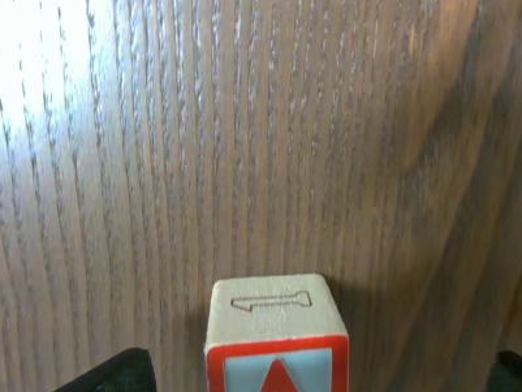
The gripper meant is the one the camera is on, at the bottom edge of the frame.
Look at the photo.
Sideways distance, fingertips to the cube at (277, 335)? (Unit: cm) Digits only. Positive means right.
-0.7
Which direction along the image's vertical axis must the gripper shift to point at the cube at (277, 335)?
up
